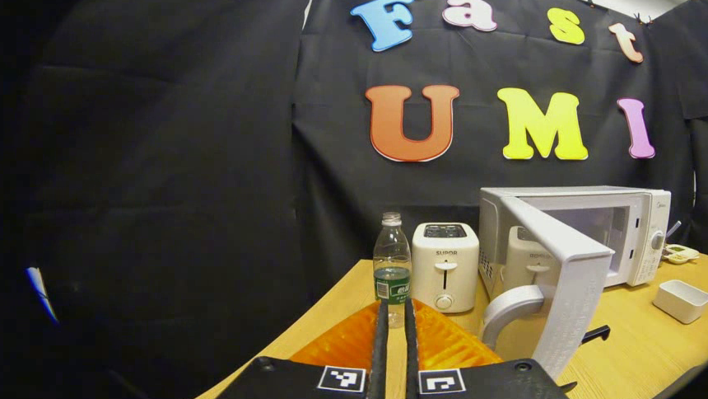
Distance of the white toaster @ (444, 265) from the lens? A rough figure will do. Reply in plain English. About 15 in from the camera.
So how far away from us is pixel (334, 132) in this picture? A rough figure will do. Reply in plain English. 32 in from the camera.
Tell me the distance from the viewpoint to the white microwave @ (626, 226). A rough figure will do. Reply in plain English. Estimated at 11 in.
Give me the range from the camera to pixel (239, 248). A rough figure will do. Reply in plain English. About 26 in.
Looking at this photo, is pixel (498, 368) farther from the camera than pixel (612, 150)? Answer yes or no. No
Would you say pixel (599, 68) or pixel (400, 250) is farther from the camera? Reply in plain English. Pixel (599, 68) is deeper.
